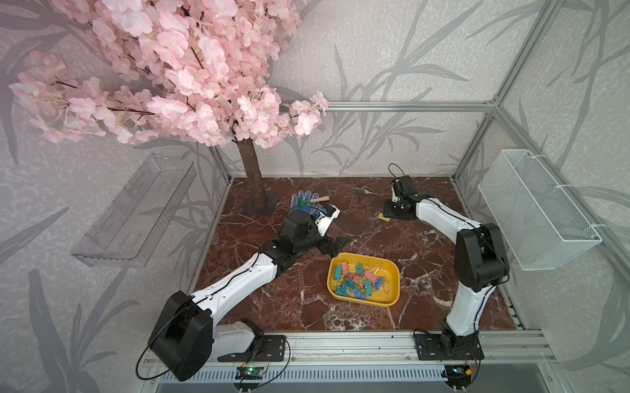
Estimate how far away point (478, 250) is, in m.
0.510
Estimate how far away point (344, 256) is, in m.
0.887
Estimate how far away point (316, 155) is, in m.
1.180
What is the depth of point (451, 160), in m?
1.208
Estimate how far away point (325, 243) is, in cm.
70.0
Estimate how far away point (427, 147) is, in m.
1.156
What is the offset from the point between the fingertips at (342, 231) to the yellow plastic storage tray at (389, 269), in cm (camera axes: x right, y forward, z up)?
18.0, 11.4, -15.9
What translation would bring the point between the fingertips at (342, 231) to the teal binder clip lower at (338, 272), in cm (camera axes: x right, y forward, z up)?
-1.0, 10.1, -16.6
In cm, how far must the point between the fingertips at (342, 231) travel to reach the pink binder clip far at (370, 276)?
22.0
